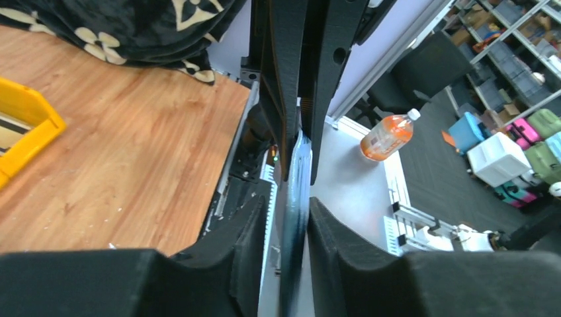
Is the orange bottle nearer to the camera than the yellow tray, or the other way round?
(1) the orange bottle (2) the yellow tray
2
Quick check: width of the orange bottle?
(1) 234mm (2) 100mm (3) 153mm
2
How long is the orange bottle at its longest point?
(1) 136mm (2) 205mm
2
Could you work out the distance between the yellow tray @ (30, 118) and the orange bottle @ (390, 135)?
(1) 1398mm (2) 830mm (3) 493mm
2
